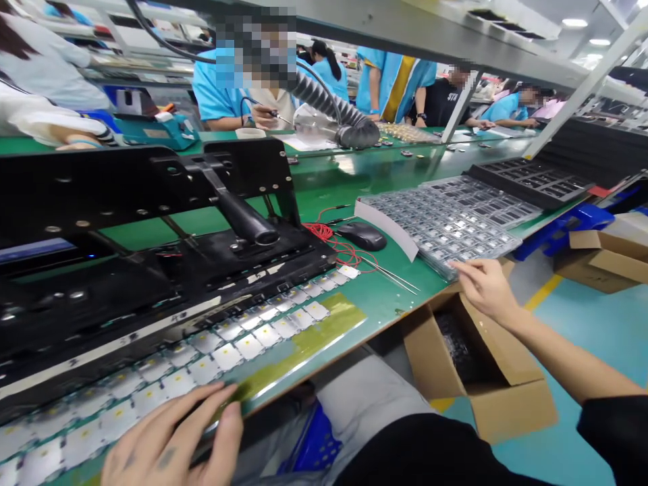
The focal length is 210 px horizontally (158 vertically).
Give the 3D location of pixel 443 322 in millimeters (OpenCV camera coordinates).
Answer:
(531, 485, 857)

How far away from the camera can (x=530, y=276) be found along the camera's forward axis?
113.2 centimetres

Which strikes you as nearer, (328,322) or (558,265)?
(328,322)

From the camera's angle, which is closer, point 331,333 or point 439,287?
point 331,333

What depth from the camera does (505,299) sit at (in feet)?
0.830

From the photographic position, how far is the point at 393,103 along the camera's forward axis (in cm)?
123.6

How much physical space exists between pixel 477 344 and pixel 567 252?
106.8cm

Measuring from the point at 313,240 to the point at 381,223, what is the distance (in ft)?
0.520

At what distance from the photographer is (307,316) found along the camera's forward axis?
309 millimetres

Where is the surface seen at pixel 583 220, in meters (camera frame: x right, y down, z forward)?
(1.652, -0.198, 0.973)

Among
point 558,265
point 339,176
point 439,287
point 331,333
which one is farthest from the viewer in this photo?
point 558,265

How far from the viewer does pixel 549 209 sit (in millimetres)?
450

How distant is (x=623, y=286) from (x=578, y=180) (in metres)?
1.268

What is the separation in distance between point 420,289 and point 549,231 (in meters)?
1.355

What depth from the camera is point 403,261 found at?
15.01 inches

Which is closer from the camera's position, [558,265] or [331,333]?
[331,333]

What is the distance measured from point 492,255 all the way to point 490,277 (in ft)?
0.377

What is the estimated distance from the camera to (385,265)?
0.380 m

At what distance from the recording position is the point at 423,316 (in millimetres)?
644

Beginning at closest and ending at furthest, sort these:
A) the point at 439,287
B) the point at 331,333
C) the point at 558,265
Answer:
the point at 331,333 → the point at 439,287 → the point at 558,265

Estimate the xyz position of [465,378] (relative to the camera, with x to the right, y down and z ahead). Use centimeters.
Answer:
(54.7, 71.6, 72.2)

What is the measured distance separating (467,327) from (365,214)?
34.99 inches

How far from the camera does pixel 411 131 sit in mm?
989
